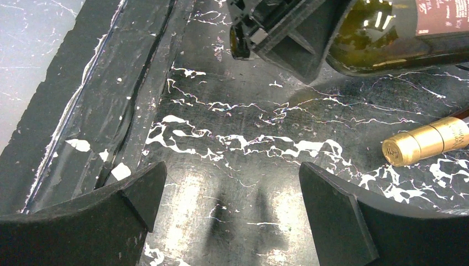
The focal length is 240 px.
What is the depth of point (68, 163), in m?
0.269
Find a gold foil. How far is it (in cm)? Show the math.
Location: (440, 137)
Opposite edges: (421, 126), (431, 156)
Size in the image = √((431 - 421)² + (156 - 126)²) = 32 px
Actual size ≈ 2.8 cm
Distance = focal length · actual size / size in the image = 240 · 2.8 / 32 = 21.0 cm
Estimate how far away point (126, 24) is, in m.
0.328
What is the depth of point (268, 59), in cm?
17.0
